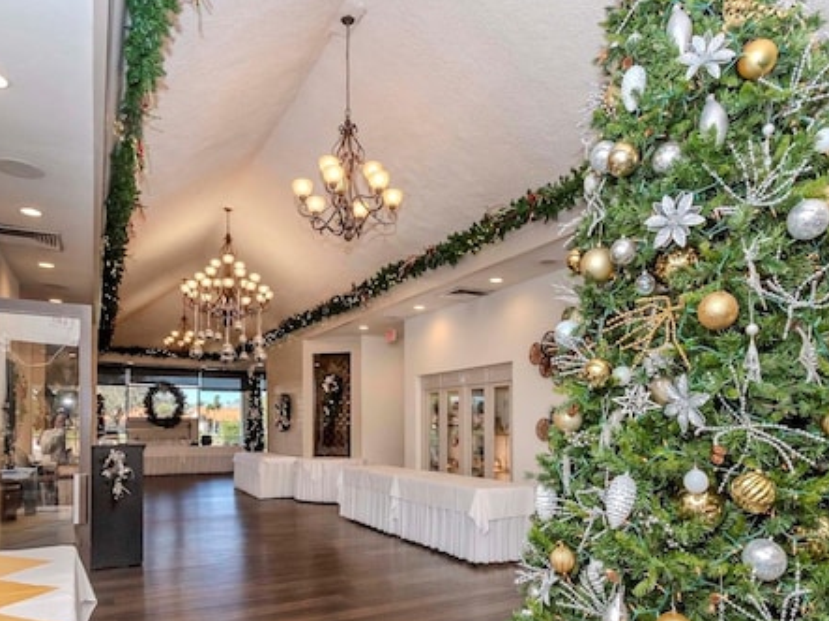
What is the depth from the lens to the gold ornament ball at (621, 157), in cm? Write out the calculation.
Edge pixels: (621, 142), (621, 177)
True size across the line of sight ~ 10.1 cm
Apparent size = 177 - 142 = 35 px
Focal length ~ 570 px
Depth = focal length * true size / apparent size = 570 * 10.1 / 35 = 164.5 cm
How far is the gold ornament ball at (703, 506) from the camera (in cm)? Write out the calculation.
Edge pixels: (680, 508), (721, 508)
True size across the line of sight ~ 10.0 cm
Apparent size = 721 - 680 = 41 px
Depth = focal length * true size / apparent size = 570 * 10.0 / 41 = 139.0 cm
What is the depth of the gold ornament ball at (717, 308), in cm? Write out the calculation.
Edge pixels: (696, 311), (739, 311)
True size across the line of sight ~ 10.3 cm
Apparent size = 739 - 696 = 43 px
Depth = focal length * true size / apparent size = 570 * 10.3 / 43 = 136.5 cm
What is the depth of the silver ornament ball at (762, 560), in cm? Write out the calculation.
Edge pixels: (742, 560), (788, 560)
True size across the line of sight ~ 10.3 cm
Apparent size = 788 - 742 = 46 px
Depth = focal length * true size / apparent size = 570 * 10.3 / 46 = 127.6 cm
